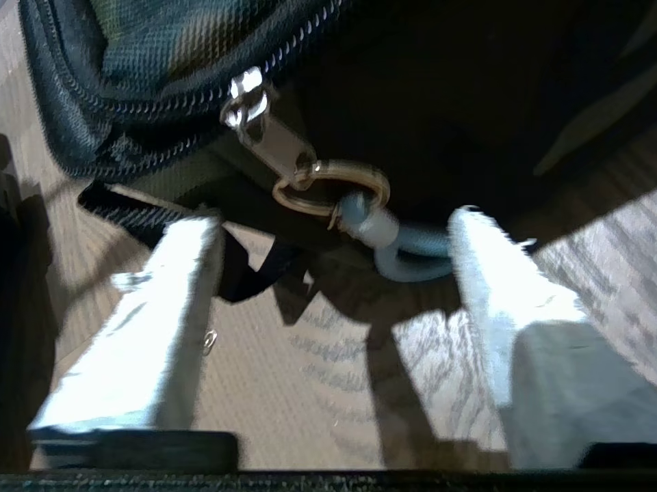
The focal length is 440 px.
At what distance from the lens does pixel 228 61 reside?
0.081m

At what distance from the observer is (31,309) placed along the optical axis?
361 millimetres

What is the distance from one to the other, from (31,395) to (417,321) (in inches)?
12.50

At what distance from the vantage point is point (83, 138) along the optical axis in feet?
0.333

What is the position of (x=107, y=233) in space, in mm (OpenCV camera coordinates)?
(-180, -10, 345)

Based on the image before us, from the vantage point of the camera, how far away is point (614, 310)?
0.200m

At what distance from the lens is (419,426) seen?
225 millimetres

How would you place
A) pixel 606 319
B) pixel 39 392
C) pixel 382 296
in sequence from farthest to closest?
pixel 39 392 → pixel 382 296 → pixel 606 319

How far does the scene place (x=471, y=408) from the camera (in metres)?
0.217

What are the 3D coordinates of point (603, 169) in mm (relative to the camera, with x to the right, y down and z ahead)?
(127, -35, 210)

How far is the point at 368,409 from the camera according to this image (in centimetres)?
23.8

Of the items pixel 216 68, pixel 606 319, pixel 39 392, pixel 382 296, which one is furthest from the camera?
pixel 39 392

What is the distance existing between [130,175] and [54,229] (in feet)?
1.109

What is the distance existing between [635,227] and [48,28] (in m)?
0.233

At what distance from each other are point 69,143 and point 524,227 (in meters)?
0.199

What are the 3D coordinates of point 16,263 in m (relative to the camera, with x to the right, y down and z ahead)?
(-0.290, 0.016, 0.385)

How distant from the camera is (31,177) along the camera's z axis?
0.406m

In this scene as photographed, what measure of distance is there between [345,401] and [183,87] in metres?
0.202

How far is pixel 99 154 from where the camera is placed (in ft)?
0.325

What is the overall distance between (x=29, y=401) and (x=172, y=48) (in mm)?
372

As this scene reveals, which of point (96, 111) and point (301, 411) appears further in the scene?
point (301, 411)

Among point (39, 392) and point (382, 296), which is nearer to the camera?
point (382, 296)

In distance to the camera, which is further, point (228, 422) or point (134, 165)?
point (228, 422)
